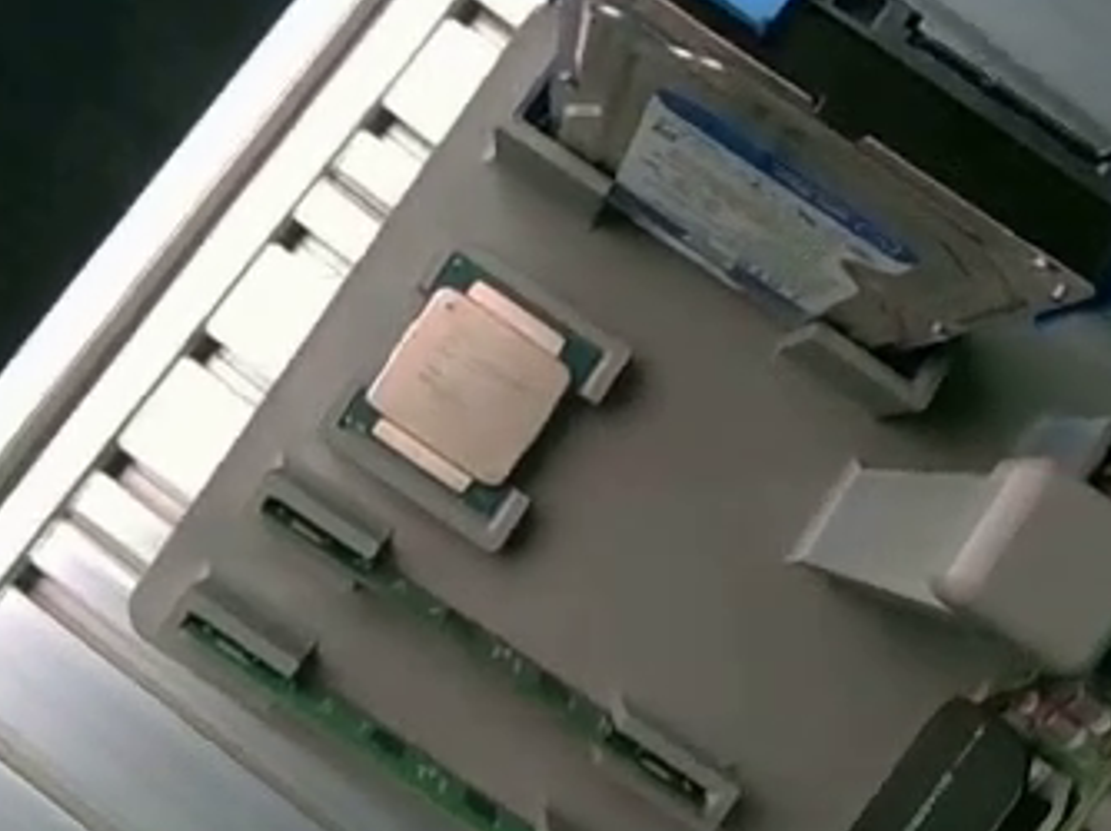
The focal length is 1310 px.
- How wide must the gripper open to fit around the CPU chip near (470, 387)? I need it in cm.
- 4.4 centimeters
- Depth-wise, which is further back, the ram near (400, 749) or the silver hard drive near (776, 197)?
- the ram
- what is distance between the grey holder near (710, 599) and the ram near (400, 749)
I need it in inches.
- 3.6 inches
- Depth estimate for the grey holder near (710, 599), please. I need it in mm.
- 354 millimeters
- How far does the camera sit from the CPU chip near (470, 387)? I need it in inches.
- 13.5 inches
